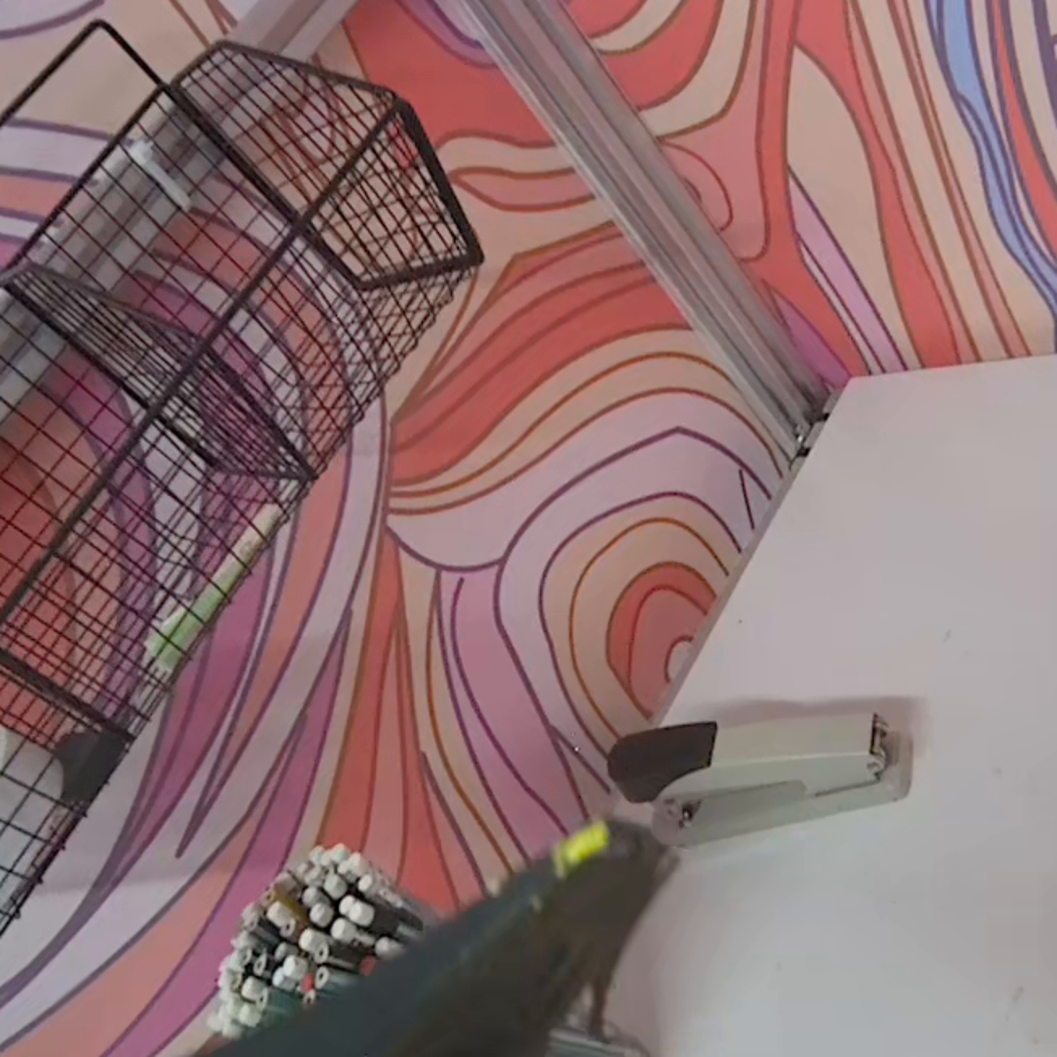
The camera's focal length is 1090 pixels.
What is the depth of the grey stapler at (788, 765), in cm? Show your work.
Physical span ~ 15.0 cm
Edges: (619, 794), (905, 746)
Apparent span = sqrt((905 - 619)**2 + (794 - 746)**2) = 290 px
Depth = focal length * physical span / apparent span = 1090 * 15.0 / 290 = 56.4 cm
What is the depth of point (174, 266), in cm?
51.6
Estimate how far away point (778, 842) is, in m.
0.544
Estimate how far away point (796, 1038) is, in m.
0.473
